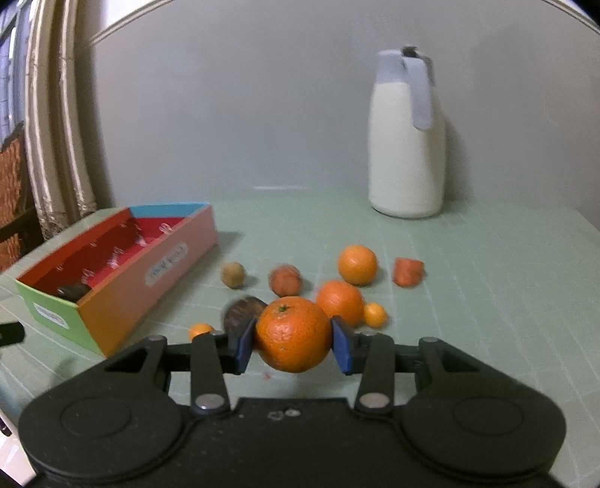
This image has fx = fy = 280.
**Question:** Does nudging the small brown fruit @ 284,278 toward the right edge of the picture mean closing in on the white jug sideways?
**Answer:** Yes

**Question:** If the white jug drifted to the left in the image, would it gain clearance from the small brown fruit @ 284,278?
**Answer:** No

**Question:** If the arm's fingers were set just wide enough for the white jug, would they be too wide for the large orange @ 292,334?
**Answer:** Yes

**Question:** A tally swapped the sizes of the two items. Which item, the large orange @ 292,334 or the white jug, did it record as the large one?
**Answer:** The large orange

